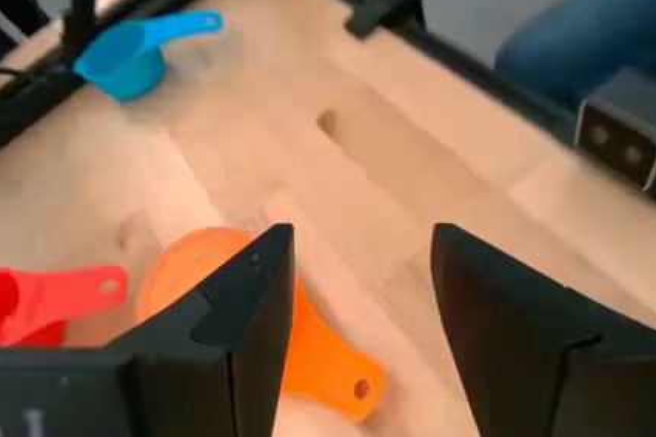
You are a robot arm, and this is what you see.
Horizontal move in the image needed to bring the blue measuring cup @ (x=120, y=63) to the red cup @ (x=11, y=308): left.
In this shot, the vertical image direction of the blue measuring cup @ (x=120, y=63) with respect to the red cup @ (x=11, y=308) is up.
